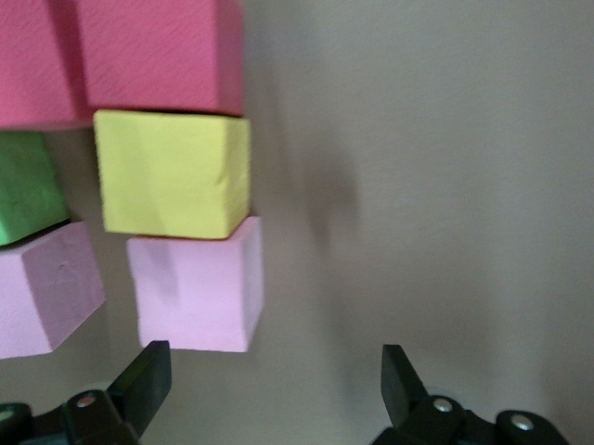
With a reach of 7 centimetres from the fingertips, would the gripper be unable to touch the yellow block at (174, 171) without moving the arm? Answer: Yes.
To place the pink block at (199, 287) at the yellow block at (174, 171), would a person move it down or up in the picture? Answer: up
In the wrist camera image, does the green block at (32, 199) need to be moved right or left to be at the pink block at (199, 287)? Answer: right
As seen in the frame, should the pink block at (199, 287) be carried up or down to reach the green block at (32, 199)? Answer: up
